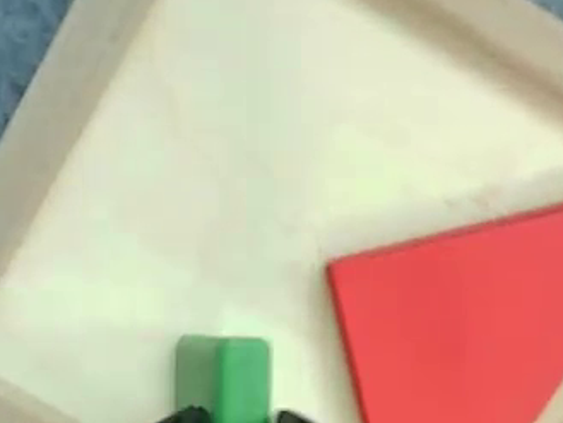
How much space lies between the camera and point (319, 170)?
0.149 metres

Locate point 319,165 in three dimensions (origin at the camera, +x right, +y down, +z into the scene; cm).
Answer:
(0.7, -0.9, 14.9)

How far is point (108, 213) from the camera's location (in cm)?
14.9

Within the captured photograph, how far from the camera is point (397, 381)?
14.3 cm

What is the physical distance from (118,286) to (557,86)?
9.0 cm

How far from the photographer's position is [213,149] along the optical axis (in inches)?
5.86

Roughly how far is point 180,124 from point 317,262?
0.037m

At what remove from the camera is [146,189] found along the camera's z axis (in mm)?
149

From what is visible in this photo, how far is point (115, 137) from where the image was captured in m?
0.149

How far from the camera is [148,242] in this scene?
14.9 centimetres

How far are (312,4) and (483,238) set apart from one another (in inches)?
2.11

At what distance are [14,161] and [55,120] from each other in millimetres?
11

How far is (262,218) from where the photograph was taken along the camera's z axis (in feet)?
0.489

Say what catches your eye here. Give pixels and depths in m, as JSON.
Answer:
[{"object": "square wooden tray", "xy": [214, 168], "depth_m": 0.149}, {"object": "red triangle", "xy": [486, 322], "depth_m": 0.143}]

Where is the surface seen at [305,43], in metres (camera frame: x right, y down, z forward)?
(0.004, -0.031, 0.148)
